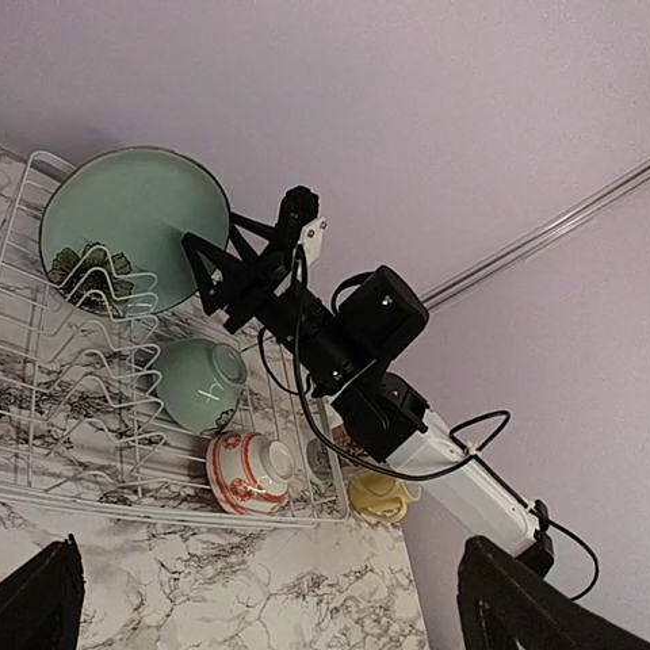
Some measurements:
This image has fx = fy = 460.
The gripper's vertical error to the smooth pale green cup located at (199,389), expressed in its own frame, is 159 millimetres down.
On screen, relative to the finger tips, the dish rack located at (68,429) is higher.
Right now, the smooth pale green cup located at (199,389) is 379 millimetres from the gripper tips.
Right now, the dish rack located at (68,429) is 354 millimetres from the gripper tips.
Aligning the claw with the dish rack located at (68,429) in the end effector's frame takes 185 millimetres left and 158 millimetres down.
